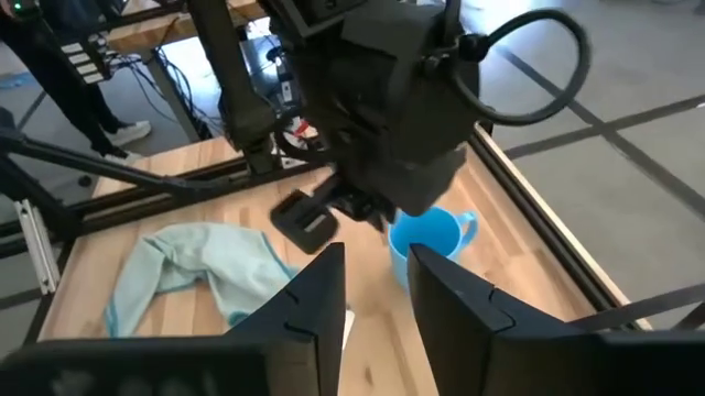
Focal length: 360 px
[request] Find the depth of pixel (665, 51). Use m. Tell me briefly.
[reply] 2.29 metres, roughly.
[request] Less than 1 metre between the lens and pixel (625, 250)? Yes or no?
[reply] No.
[request] Please report the distance between the lens and pixel (136, 293). Use m. Tell me briefly.
[reply] About 0.52 metres.
[request] Work out whether pixel (554, 40) or pixel (171, 103) is the more distant one. Tell me briefly.
[reply] Pixel (554, 40) is further away.
